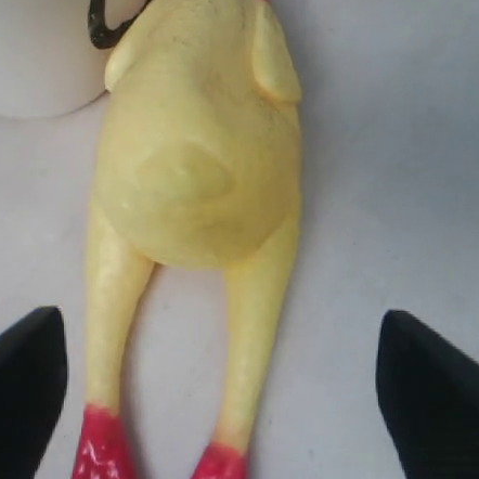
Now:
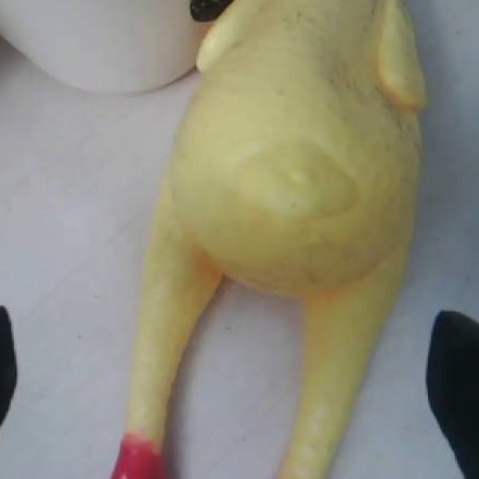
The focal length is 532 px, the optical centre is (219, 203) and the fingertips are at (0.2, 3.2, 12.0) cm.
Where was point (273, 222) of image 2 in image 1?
[171, 210]
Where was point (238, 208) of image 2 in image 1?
[143, 203]
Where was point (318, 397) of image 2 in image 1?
[240, 351]
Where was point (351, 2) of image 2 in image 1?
[221, 21]
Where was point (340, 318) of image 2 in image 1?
[250, 283]
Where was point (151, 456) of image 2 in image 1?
[110, 420]
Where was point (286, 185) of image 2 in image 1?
[174, 179]
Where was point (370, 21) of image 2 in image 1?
[240, 34]
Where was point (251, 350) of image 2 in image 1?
[187, 321]
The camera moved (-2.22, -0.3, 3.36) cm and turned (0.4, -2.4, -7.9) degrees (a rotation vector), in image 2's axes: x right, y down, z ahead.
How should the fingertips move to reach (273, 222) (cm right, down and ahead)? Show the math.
In image 1: (171, 210)
Lens distortion: small
Corrected for the turn = (171, 210) rotated by (-0.4, 2.4, 7.9) degrees = (193, 209)
Shift in x = 193 - 273 = -80 px
Pixels from centre = 193 - 219 = -26 px
Depth = (focal length * move right - pixels from centre * move ahead) / shift = (532 * (-2.22) - (-26) * 3.36) / (-80) = (-1181.04 - (-87.36)) / (-80) = -1093.68 / (-80) = 13.7 cm
Right of the camera = (x - centre x) * depth / focal length = (273 - 219) * 13.7 / 532 = 1.4 cm
Down from the camera = (y - centre y) * depth / focal length = (222 - 203) * 13.7 / 532 = 0.5 cm
Offset = (right, down, depth) - fingertips = (1.4, 0.5, 13.7) - (0.2, 3.2, 12.0) = (1.2, -2.7, 1.7) cm
Would closing now pinch that exact spot? no
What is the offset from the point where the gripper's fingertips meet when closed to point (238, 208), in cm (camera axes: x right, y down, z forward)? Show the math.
In image 1: (143, 203)
Lens distortion: small
Corrected for the turn = (143, 203) rotated by (-0.4, 2.4, 7.9) degrees = (166, 198)
Shift in x = 166 - 238 = -72 px
Pixels from centre = 166 - 219 = -53 px
Depth = (focal length * move right - pixels from centre * move ahead) / shift = (532 * (-2.22) - (-53) * 3.36) / (-72) = (-1181.04 - (-178.08)) / (-72) = -1002.96 / (-72) = 13.9 cm
Right of the camera = (x - centre x) * depth / focal length = (238 - 219) * 13.9 / 532 = 0.5 cm
Down from the camera = (y - centre y) * depth / focal length = (208 - 203) * 13.9 / 532 = 0.1 cm
Offset = (right, down, depth) - fingertips = (0.5, 0.1, 13.9) - (0.2, 3.2, 12.0) = (0.3, -3.1, 1.9) cm
Would closing now pinch that exact spot? no
